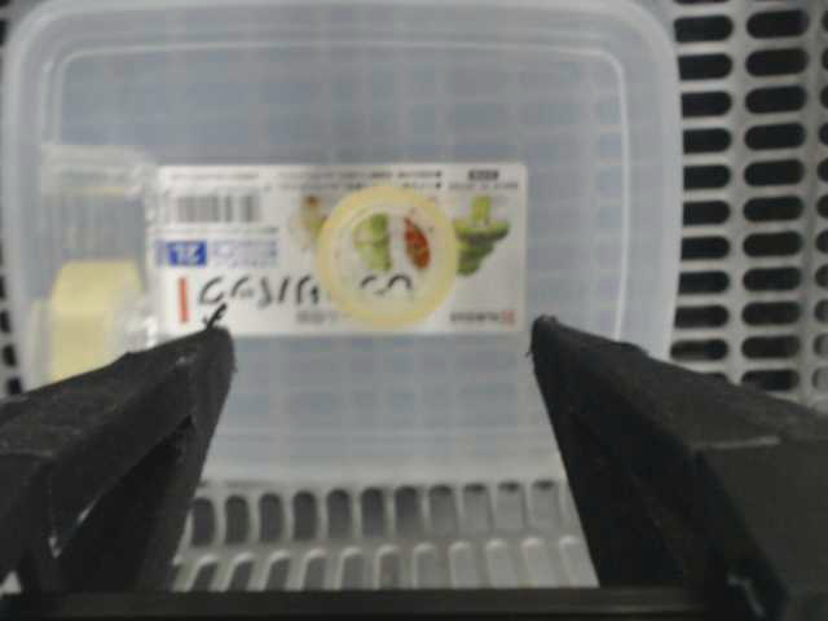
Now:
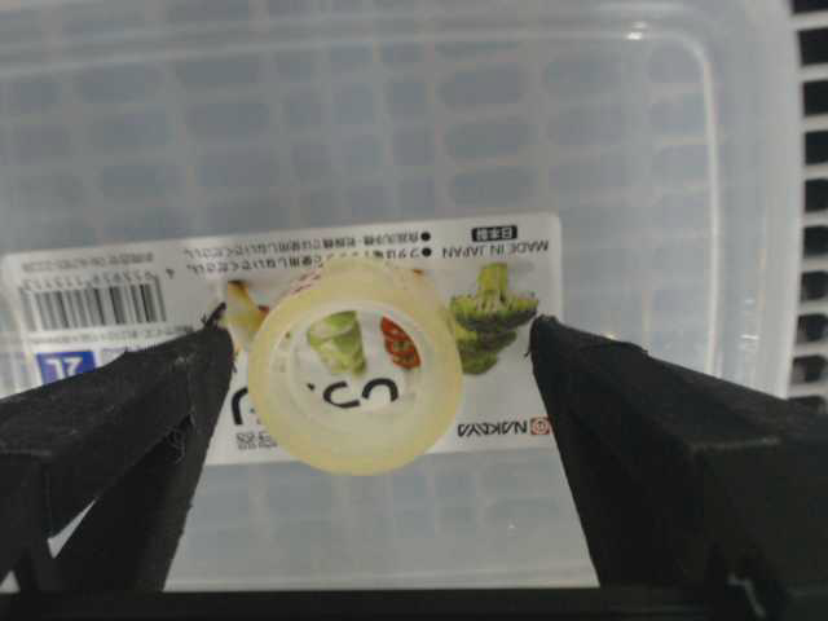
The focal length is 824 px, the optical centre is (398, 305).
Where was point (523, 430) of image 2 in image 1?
[495, 319]
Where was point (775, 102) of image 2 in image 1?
[664, 105]
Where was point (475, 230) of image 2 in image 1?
[471, 172]
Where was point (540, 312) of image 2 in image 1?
[510, 234]
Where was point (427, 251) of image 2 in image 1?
[439, 185]
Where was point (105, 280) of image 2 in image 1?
[222, 190]
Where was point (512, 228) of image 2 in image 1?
[496, 172]
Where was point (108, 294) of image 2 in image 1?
[223, 200]
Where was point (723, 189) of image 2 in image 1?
[632, 159]
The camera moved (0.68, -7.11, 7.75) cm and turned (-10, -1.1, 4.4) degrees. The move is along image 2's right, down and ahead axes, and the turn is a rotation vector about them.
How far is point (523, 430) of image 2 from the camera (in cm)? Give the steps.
Match in image 1: (495, 319)
Lens distortion: small
Corrected for the turn = (495, 319) rotated by (10, 1.1, -4.4) degrees = (508, 166)
Parallax in y = 166 - 430 = -264 px
Pixels from centre = 166 - 305 = -139 px
Depth = (focal length * move down - pixels from centre * move ahead) / parallax = (824 * (-7.11) - (-139) * 7.75) / (-264) = (-5858.64 - (-1077.25)) / (-264) = -4781.39 / (-264) = 18.1 cm
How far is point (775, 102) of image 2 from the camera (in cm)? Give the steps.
Match in image 1: (664, 105)
Lens distortion: small
Corrected for the turn = (664, 105) rotated by (10, 1.1, -4.4) degrees = (676, -80)
Parallax in y = -80 - 102 = -182 px
Pixels from centre = -80 - 305 = -385 px
Depth = (focal length * move down - pixels from centre * move ahead) / parallax = (824 * (-7.11) - (-385) * 7.75) / (-182) = (-5858.64 - (-2983.75)) / (-182) = -2874.89 / (-182) = 15.8 cm
